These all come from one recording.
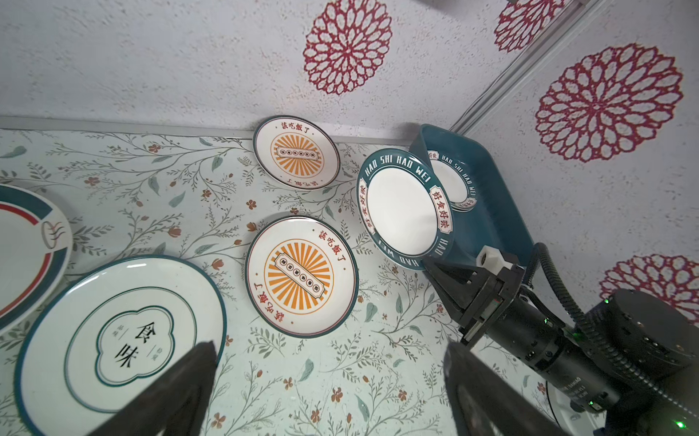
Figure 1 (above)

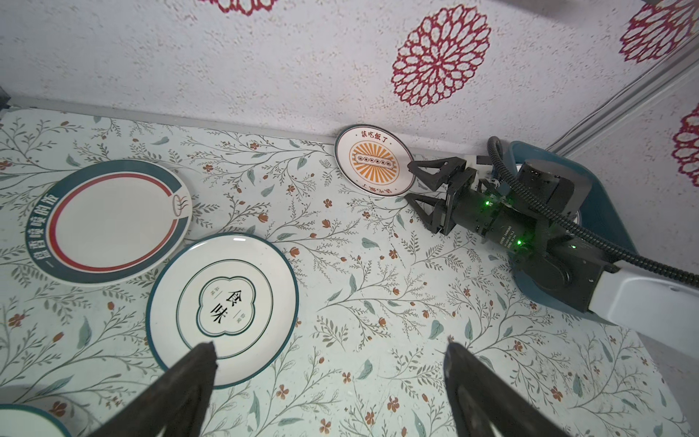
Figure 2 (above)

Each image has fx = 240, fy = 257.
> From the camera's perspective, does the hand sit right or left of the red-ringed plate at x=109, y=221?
right
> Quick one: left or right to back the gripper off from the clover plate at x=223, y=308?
right
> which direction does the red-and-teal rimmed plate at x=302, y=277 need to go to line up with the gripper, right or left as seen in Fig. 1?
right
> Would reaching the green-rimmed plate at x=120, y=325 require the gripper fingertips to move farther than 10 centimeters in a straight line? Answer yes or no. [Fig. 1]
yes
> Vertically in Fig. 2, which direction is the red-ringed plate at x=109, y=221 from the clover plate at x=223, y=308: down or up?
up
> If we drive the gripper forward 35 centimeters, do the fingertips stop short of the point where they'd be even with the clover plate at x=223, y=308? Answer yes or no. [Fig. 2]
no
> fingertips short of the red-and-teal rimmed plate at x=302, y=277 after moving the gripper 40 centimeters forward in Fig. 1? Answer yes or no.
no
